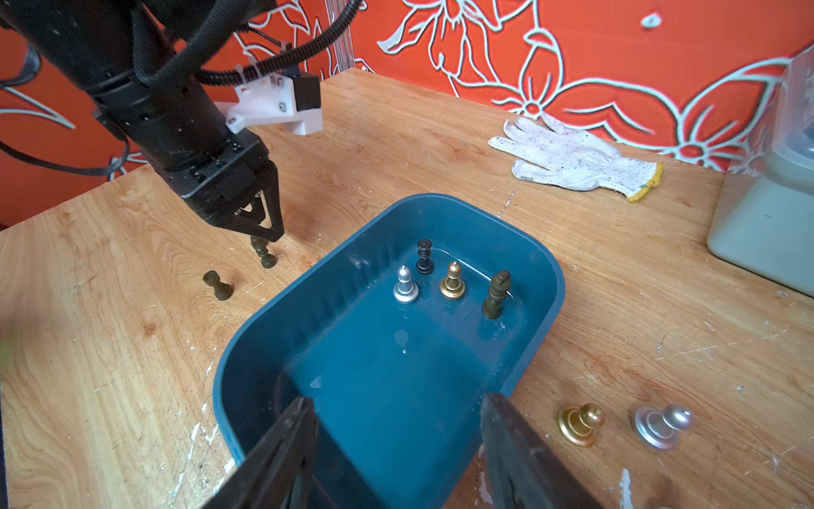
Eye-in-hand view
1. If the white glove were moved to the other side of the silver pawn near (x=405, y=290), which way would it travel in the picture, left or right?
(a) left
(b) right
(a) left
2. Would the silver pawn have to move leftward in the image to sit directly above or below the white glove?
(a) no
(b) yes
(a) no
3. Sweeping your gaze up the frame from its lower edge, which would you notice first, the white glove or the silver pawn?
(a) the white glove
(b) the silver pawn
(b) the silver pawn
